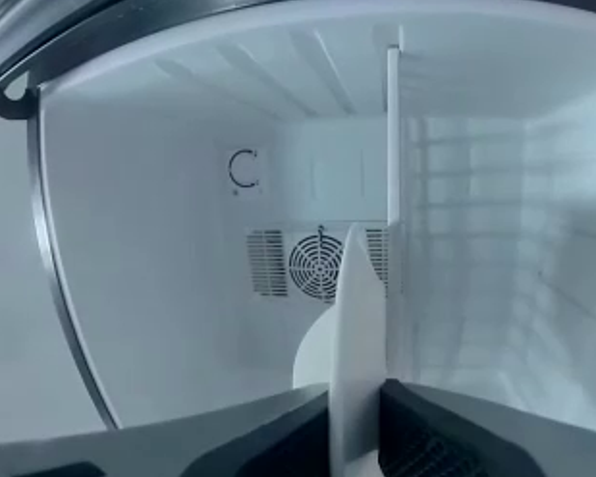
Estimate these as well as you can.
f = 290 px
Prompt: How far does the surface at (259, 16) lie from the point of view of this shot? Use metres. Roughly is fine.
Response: 0.12

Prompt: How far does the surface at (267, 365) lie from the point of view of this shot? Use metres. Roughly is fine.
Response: 0.41

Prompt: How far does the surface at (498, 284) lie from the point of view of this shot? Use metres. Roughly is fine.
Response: 0.29

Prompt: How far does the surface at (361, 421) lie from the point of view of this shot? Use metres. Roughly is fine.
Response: 0.09

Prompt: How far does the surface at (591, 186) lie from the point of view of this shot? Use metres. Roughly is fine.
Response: 0.15

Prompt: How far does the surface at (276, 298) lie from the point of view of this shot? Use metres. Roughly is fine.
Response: 0.38

